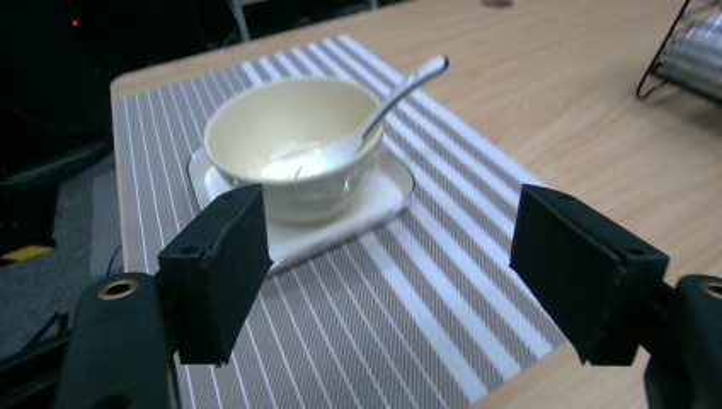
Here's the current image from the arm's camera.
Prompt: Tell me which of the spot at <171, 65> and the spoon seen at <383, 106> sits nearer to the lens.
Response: spoon seen at <383, 106>

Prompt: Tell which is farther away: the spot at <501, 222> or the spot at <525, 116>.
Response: spot at <525, 116>

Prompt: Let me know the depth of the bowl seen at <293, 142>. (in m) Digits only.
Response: 0.306

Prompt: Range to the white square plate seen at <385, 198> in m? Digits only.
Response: 0.285

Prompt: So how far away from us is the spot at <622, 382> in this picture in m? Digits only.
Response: 0.189

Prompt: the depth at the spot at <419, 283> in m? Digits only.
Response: 0.236

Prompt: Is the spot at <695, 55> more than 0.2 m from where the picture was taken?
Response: Yes

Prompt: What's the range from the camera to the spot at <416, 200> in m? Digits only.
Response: 0.286

